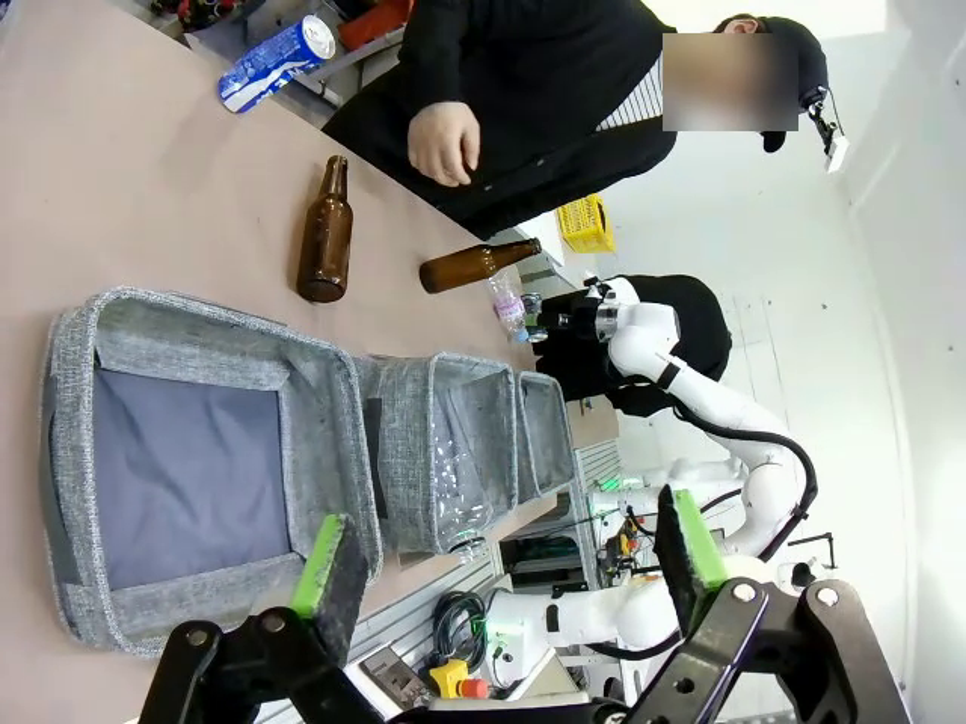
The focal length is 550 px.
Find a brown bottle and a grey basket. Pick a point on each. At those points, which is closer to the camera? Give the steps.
Brown bottle: at (323, 264), depth: about 54.5 cm
Grey basket: at (153, 338), depth: about 36.7 cm
Compare the depths: 36.7 < 54.5
Closer: grey basket
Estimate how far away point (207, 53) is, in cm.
150.2
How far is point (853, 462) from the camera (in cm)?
290.5
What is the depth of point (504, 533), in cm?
93.9
